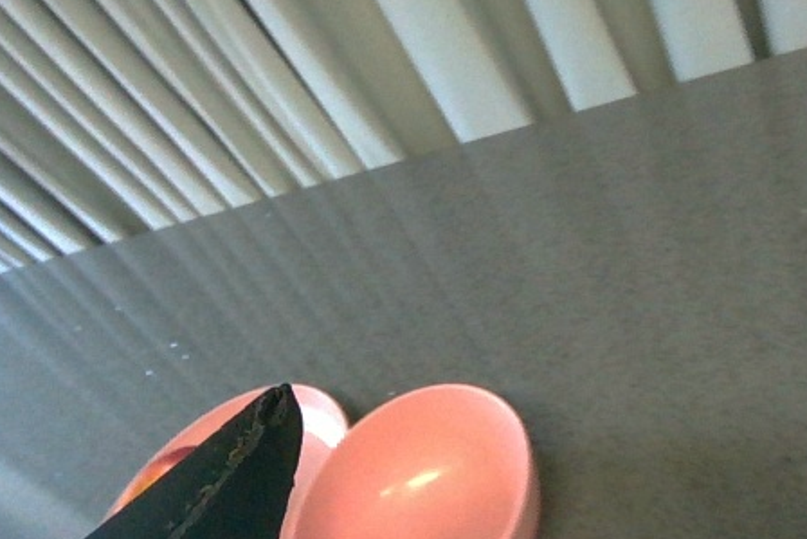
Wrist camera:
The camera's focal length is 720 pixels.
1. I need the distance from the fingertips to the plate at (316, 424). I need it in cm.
Measured from the fingertips, the plate at (316, 424) is 42.9 centimetres away.
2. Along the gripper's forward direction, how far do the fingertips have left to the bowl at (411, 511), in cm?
The fingertips would come level with the bowl at (411, 511) after a forward move of 19.8 centimetres.
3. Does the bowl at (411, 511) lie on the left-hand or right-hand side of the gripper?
With respect to the fingers, the bowl at (411, 511) is located on the left.
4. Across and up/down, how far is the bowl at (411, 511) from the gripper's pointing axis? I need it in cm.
Aligning the claw with the bowl at (411, 511) in the gripper's frame takes 6.5 centimetres to the left and 26.7 centimetres down.
